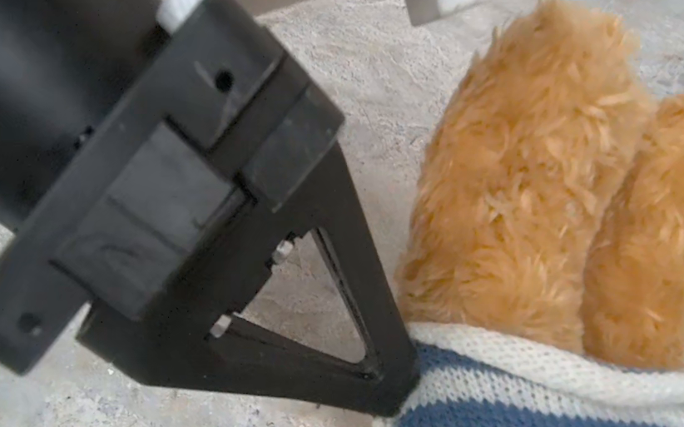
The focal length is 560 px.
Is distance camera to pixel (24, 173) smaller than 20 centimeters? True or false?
true
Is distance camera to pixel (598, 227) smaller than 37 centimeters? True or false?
true
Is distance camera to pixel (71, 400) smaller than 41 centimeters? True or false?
true
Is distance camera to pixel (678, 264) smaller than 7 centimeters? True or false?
false
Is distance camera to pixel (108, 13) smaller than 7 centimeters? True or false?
false
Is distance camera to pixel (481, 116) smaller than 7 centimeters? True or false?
false
